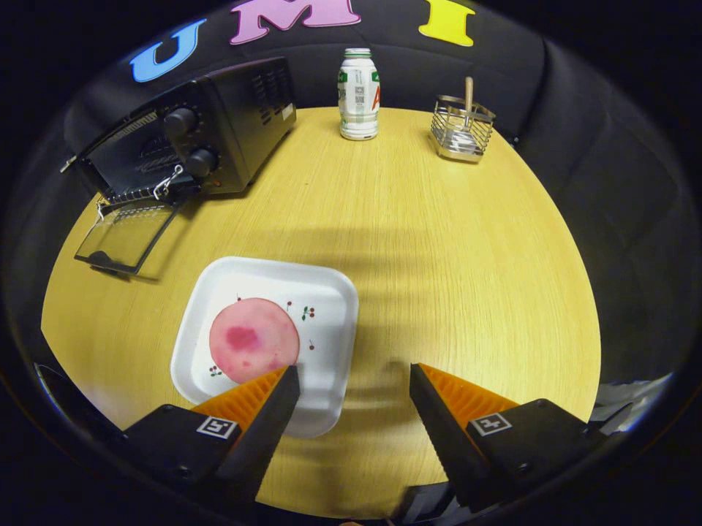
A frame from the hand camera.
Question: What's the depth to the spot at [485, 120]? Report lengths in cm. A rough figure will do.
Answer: Around 25 cm

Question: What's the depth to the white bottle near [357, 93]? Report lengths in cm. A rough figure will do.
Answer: Around 27 cm

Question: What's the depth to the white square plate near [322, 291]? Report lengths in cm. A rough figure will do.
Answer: Around 21 cm

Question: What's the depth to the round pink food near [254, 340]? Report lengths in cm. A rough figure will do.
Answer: Around 18 cm

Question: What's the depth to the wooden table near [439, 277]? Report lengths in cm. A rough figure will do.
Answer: Around 21 cm

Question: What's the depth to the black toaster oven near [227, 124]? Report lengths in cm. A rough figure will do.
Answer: Around 18 cm

